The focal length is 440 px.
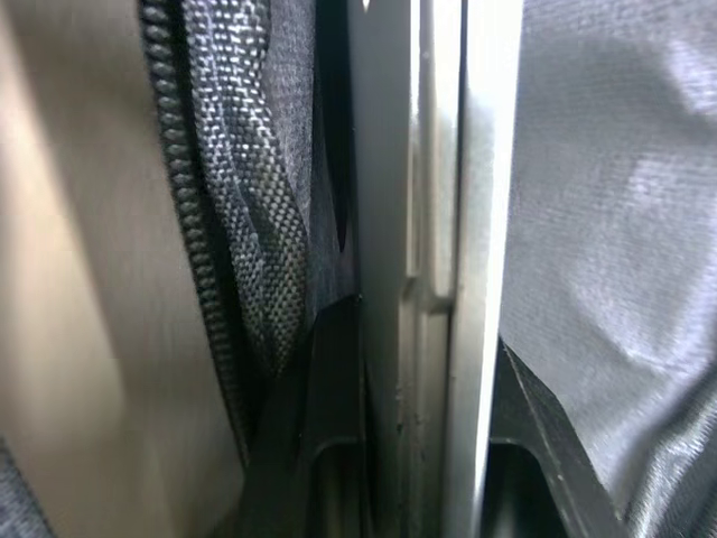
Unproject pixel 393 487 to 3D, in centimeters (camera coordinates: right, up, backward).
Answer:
(0.5, -3.1, -6.2)

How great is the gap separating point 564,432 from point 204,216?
0.207 ft

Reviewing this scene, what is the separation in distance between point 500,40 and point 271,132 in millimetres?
33

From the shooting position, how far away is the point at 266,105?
6.4 centimetres

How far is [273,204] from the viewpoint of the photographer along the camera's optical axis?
2.68 inches

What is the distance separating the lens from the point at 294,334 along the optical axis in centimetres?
7.6

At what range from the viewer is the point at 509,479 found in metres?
0.06

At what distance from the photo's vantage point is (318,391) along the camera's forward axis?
6.5 cm

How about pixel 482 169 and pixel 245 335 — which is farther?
pixel 245 335

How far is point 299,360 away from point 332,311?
1.1 centimetres

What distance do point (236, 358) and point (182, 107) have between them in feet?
0.14

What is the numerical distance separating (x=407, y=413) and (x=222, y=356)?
3.4 centimetres

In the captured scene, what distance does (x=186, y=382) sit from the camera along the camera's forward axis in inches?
3.05

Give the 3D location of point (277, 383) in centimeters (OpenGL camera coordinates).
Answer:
(-1.2, -1.8, -6.7)

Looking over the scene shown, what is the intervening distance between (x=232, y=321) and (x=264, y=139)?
31 millimetres

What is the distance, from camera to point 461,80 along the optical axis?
5.3cm

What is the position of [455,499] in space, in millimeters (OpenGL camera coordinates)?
(14, -31, -59)

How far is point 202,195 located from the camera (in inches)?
2.61

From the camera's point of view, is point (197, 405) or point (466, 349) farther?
point (197, 405)

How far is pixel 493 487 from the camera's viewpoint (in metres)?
0.06
